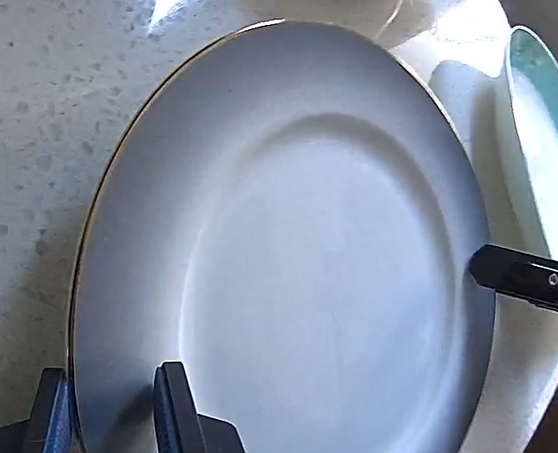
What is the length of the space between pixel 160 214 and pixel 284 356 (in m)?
0.06

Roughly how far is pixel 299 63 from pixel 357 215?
0.06 m

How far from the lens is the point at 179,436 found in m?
0.09

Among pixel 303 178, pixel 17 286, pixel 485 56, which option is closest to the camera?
pixel 17 286

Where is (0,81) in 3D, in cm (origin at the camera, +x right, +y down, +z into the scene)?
(-7.7, -4.3, 12.8)

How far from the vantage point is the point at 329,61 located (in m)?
0.17

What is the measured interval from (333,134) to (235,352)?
0.08m

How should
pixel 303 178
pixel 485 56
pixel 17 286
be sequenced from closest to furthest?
pixel 17 286 → pixel 303 178 → pixel 485 56

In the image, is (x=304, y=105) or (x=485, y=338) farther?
(x=485, y=338)

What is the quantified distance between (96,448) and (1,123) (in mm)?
92

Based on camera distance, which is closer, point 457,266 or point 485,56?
point 457,266

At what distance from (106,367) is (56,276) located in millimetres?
36

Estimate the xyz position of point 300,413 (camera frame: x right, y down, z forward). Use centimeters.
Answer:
(1.0, 6.0, 16.1)

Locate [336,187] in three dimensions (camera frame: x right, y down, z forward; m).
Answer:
(0.021, -0.014, 0.180)

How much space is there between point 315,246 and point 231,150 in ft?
0.15

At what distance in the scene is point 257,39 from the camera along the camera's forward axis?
14.5 cm

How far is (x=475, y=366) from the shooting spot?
0.726 feet

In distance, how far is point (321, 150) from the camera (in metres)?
0.18

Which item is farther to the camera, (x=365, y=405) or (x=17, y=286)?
(x=365, y=405)

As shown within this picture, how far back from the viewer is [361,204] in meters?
0.19

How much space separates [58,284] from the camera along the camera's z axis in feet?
0.42

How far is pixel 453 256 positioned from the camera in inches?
8.50

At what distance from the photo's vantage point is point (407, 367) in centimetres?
19.7
